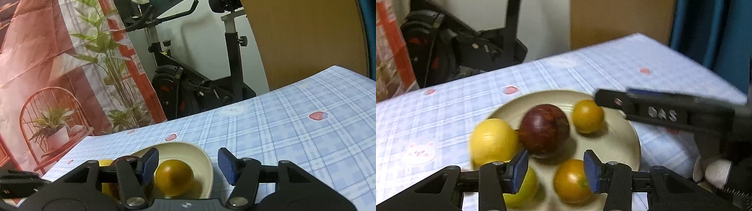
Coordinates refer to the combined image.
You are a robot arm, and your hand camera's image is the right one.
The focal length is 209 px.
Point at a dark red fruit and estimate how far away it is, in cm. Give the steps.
Location: (544, 129)
Edges: (524, 145), (564, 113)
Apparent size = √((564 - 524)² + (145 - 113)²) = 51 px
Actual size ≈ 5.3 cm
Depth = focal length · actual size / apparent size = 209 · 5.3 / 51 = 21.7 cm
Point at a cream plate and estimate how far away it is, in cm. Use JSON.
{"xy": [625, 144], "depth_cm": 23.4}
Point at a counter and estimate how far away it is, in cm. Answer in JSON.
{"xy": [586, 66], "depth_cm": 40.3}
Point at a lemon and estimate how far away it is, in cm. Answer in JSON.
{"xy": [492, 142], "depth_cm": 19.6}
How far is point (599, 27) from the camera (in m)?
0.56
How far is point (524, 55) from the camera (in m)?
1.01
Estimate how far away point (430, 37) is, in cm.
88.0
